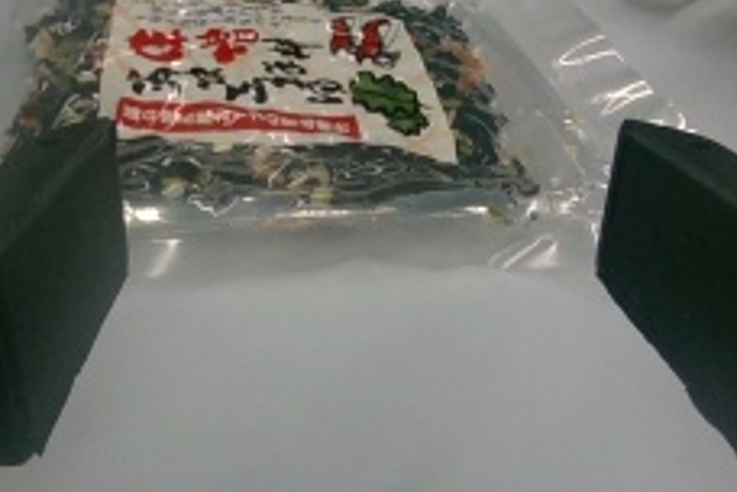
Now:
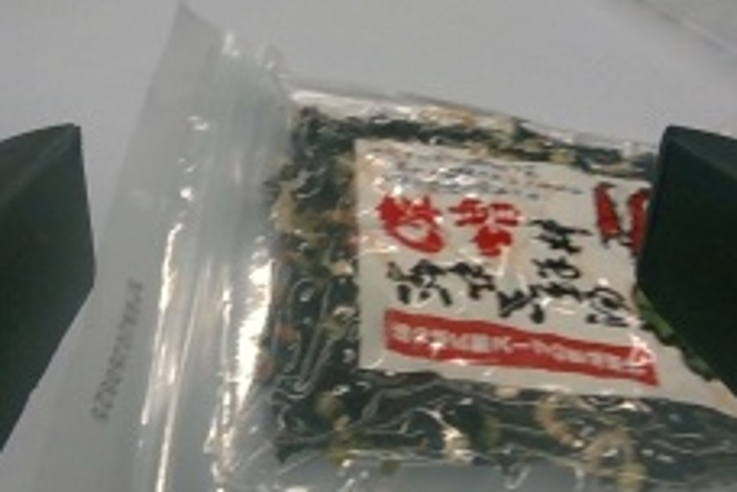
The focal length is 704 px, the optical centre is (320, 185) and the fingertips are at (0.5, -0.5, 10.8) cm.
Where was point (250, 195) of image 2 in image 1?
[13, 36]
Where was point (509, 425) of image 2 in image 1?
[221, 168]
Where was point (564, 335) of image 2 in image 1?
[281, 109]
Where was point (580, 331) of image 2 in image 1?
[297, 107]
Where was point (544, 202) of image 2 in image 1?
[284, 27]
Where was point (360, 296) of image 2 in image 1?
[100, 93]
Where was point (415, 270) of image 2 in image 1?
[153, 74]
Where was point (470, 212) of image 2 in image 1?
[214, 36]
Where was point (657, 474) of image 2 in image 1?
[346, 191]
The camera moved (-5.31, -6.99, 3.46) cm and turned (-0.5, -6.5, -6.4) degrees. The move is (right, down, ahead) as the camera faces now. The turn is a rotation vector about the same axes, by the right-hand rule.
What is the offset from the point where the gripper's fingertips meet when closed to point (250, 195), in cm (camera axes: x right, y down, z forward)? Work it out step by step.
In image 1: (13, 36)
Lens distortion: small
With the camera's turn undone = (13, 36) rotated by (0.5, 6.5, 6.4) degrees = (121, 8)
Parallax in y = 8 - 195 = -187 px
Pixels from centre = 8 - 185 = -177 px
Depth = (focal length * move down - pixels from centre * move ahead) / parallax = (704 * (-6.99) - (-177) * 3.46) / (-187) = (-4920.96 - (-612.42)) / (-187) = -4308.54 / (-187) = 23.0 cm
Right of the camera = (x - centre x) * depth / focal length = (250 - 320) * 23.0 / 704 = -2.3 cm
Down from the camera = (y - centre y) * depth / focal length = (195 - 185) * 23.0 / 704 = 0.3 cm
From the fingertips = (right, down, depth) - fingertips = (-2.3, 0.3, 23.0) - (0.5, -0.5, 10.8) = (-2.8, 0.8, 12.2) cm
If I closed now, would that point be between the fingertips? no
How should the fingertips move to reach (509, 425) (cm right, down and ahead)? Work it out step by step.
In image 1: (221, 168)
Lens distortion: small
With the camera's turn undone = (221, 168) rotated by (0.5, 6.5, 6.4) degrees = (304, 156)
Parallax in y = 156 - 425 = -269 px
Pixels from centre = 156 - 185 = -29 px
Depth = (focal length * move down - pixels from centre * move ahead) / parallax = (704 * (-6.99) - (-29) * 3.46) / (-269) = (-4920.96 - (-100.34)) / (-269) = -4820.62 / (-269) = 17.9 cm
Right of the camera = (x - centre x) * depth / focal length = (509 - 320) * 17.9 / 704 = 4.8 cm
Down from the camera = (y - centre y) * depth / focal length = (425 - 185) * 17.9 / 704 = 6.1 cm
From the fingertips = (right, down, depth) - fingertips = (4.8, 6.1, 17.9) - (0.5, -0.5, 10.8) = (4.3, 6.6, 7.1) cm
If I closed now, would that point be between the fingertips? no
